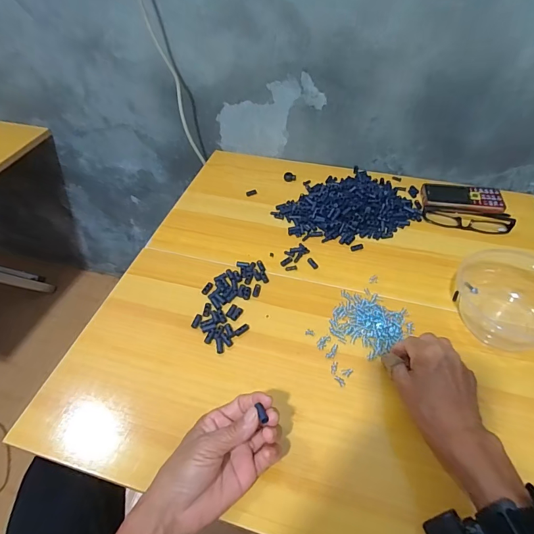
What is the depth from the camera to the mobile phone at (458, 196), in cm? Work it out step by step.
Edges: (421, 193), (504, 202)
Real span across the view ≈ 14.1 cm
Span in pixels = √((504 − 421)² + (202 − 193)²) = 83 px
Focal length ≈ 370 px
Distance = focal length × real span / span in pixels = 370 × 14.1 / 83 = 62.9 cm
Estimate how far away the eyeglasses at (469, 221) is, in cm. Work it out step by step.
Edges: (422, 218), (514, 226)
Real span across the view ≈ 14.9 cm
Span in pixels = √((514 − 422)² + (226 − 218)²) = 92 px
Distance = focal length × real span / span in pixels = 370 × 14.9 / 92 = 59.9 cm
